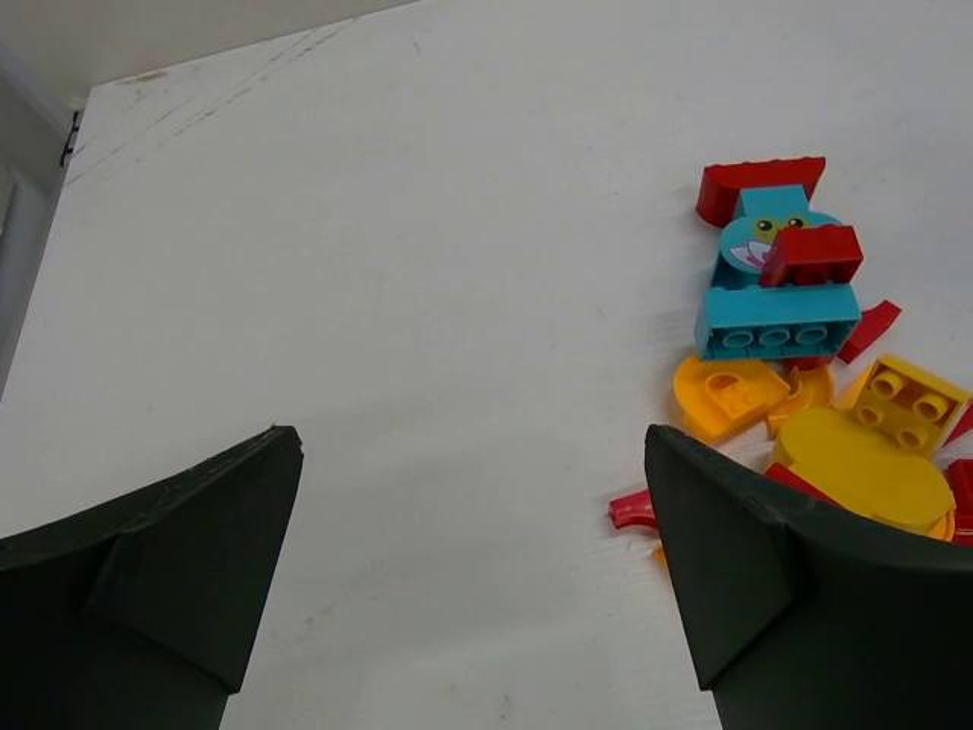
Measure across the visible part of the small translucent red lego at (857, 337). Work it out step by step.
Physical size: about 3.6 cm
Edges: (838, 357), (892, 303)
Size in the image = sqrt((892 - 838)^2 + (357 - 303)^2) = 76 px
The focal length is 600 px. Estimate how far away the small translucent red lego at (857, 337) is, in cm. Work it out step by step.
Distance = focal length * physical size / size in the image = 600 * 3.6 / 76 = 28.4 cm
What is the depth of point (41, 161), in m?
0.557
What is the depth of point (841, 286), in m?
0.258
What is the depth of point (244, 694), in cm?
25.9
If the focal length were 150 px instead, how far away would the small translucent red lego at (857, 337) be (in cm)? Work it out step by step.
Distance = focal length * physical size / size in the image = 150 * 3.6 / 76 = 7.1 cm
